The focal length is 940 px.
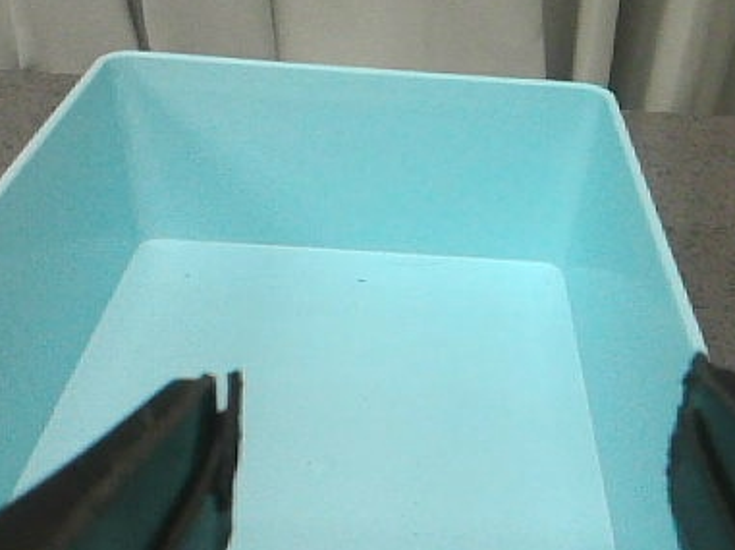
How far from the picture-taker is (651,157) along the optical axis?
597 millimetres

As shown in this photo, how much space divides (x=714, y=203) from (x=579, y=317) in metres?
0.174

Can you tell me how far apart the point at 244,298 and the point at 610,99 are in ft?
0.641

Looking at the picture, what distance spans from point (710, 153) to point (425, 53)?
0.664 feet

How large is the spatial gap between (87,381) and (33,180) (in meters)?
0.091

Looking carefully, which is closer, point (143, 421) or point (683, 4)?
point (143, 421)

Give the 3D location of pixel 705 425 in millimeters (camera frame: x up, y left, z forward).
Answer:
(-17, -38, 104)

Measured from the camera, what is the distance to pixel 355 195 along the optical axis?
470 mm

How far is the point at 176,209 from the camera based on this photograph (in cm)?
48.1

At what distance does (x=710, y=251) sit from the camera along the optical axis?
508 millimetres

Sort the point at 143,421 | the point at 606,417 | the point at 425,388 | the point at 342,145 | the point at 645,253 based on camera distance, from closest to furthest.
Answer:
the point at 143,421
the point at 645,253
the point at 606,417
the point at 425,388
the point at 342,145

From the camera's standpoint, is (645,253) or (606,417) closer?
(645,253)

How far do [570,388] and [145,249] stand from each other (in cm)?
22.2

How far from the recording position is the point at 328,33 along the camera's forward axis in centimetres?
63.8

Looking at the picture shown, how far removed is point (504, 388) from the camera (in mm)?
407

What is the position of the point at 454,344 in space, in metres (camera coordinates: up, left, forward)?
(-0.032, -0.040, 0.431)

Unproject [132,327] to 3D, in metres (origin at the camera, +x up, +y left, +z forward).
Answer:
(-0.023, 0.105, 0.439)

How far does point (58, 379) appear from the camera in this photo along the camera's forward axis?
39.9 cm

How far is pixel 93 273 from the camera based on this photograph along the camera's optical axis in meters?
0.431

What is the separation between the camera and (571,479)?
366mm

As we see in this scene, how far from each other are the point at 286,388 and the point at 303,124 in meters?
0.126

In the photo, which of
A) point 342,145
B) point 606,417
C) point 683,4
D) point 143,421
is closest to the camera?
point 143,421
